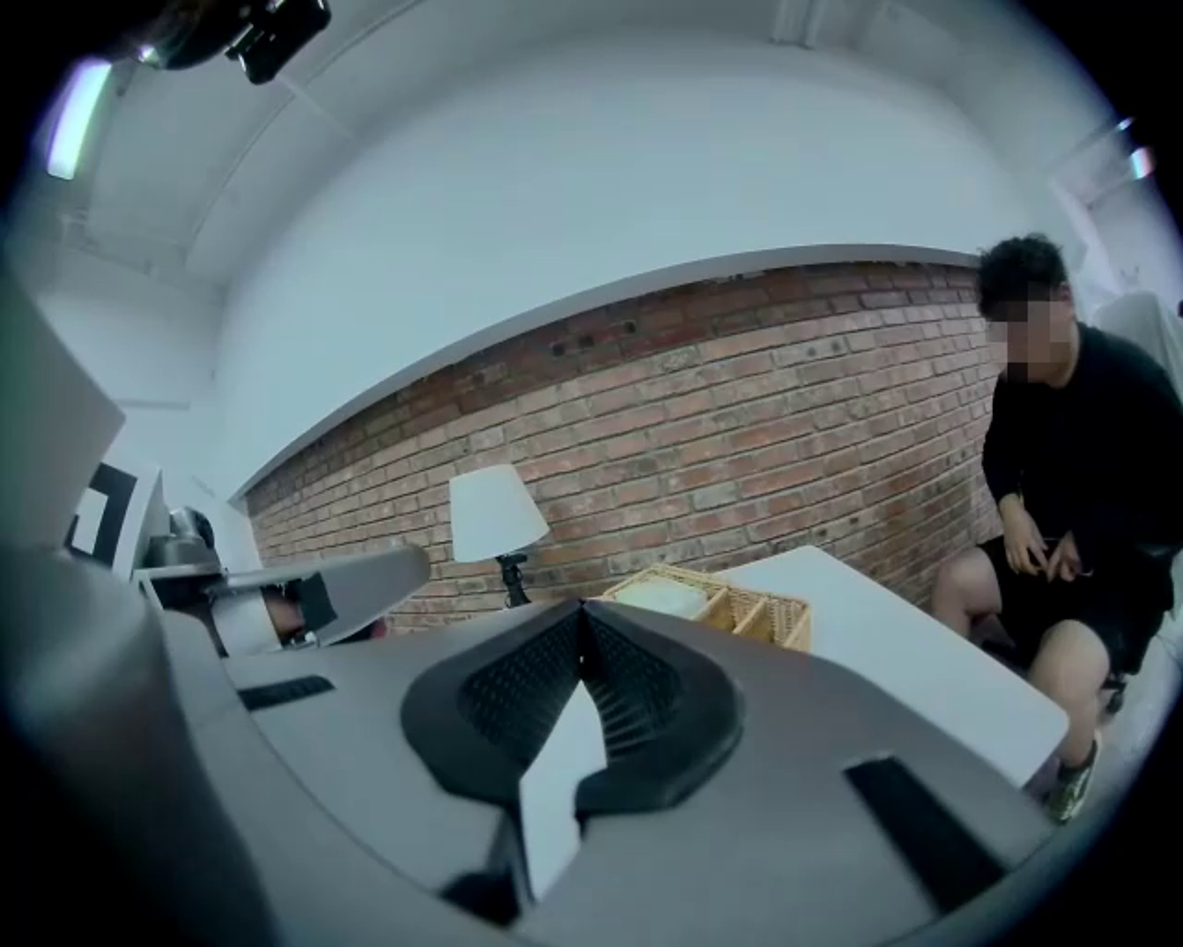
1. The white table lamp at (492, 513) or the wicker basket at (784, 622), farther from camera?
the white table lamp
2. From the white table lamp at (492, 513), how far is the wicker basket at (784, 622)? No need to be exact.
510 mm
